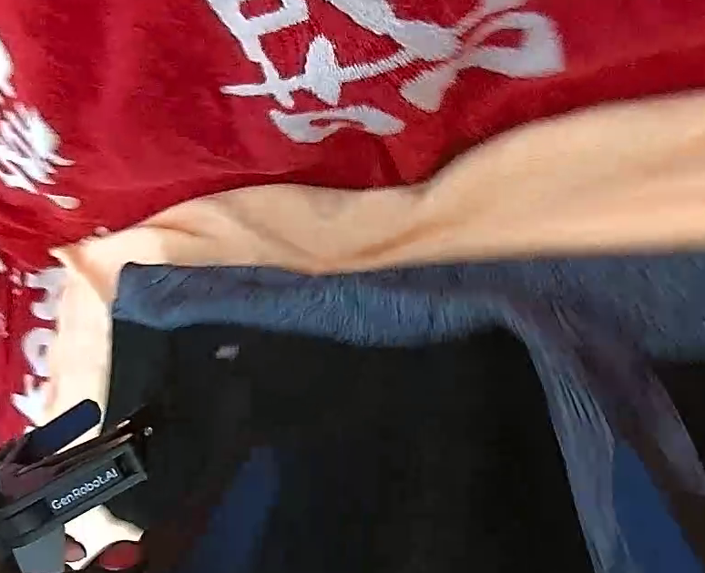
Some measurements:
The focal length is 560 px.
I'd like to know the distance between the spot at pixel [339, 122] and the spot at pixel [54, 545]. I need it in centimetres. The distance is about 25.5 centimetres.
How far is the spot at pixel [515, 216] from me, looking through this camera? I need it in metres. Looks like 0.201 metres.
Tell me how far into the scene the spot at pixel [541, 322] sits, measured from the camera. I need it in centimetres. The camera is 17.1 centimetres from the spot at pixel [541, 322].
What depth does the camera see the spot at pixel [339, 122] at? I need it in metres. 0.217 metres or so.
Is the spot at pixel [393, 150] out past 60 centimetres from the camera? no
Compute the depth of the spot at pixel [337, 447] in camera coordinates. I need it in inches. The camera is 9.6 inches from the spot at pixel [337, 447].
